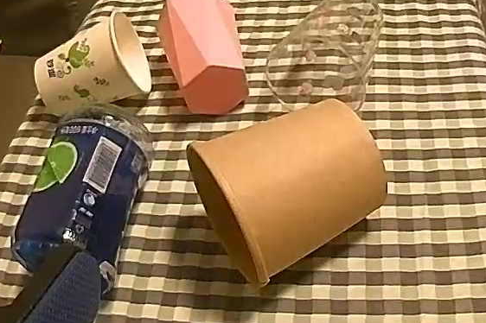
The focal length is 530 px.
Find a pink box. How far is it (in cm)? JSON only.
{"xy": [199, 59], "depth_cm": 37.8}
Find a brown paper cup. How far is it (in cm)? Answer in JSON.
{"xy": [290, 192], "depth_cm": 26.4}
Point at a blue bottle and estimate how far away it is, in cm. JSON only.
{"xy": [82, 192], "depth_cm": 28.1}
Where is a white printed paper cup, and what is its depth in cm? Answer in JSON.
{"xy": [91, 63], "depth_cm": 37.8}
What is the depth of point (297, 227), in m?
0.265
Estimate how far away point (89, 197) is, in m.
0.283
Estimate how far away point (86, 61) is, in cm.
37.9
